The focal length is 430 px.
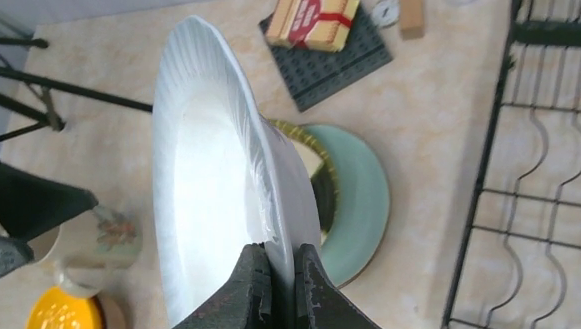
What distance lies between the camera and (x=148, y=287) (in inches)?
22.09

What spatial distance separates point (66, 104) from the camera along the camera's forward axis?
72.9 centimetres

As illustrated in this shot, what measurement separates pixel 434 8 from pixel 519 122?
0.568 feet

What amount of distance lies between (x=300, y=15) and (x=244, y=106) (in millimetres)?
430

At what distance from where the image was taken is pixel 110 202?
629 millimetres

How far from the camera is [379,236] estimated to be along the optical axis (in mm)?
441

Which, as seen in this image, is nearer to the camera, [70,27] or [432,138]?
[432,138]

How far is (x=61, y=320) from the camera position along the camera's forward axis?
50.3cm

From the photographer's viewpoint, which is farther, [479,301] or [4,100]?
[4,100]

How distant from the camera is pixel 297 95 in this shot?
1.775 feet

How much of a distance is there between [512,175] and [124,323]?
47.8 centimetres

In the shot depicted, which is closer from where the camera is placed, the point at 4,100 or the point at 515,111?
the point at 515,111

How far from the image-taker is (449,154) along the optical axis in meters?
0.462

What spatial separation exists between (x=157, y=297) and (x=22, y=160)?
38.0 centimetres

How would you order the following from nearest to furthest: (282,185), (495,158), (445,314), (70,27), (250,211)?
(282,185) → (250,211) → (445,314) → (495,158) → (70,27)

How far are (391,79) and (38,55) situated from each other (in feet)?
2.130

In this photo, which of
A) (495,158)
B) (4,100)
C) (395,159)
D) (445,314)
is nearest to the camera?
(445,314)

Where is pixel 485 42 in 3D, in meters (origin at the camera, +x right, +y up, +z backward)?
(0.216, 0.134, -0.483)

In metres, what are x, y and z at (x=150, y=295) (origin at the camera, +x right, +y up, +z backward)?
(-0.183, -0.171, -0.555)

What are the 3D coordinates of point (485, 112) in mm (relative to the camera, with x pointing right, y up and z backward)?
(207, 55, -460)

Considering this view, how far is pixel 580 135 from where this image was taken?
40.7cm

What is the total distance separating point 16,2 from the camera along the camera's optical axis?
0.765 meters

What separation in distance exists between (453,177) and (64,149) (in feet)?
1.938
